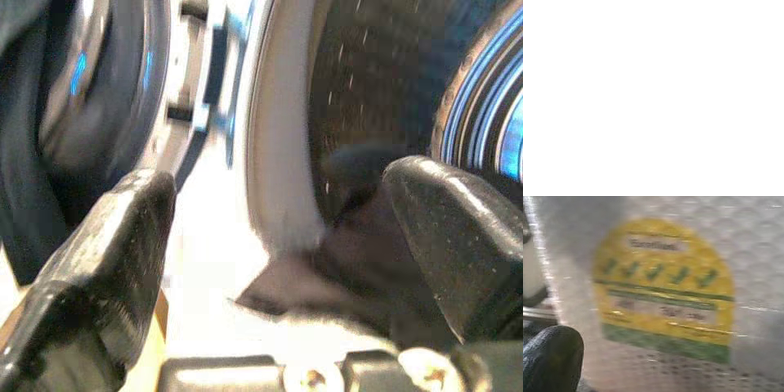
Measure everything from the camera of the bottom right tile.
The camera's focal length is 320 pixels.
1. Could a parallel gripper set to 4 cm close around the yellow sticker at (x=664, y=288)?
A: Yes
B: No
B
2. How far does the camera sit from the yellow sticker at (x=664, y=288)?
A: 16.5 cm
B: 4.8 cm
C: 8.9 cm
A
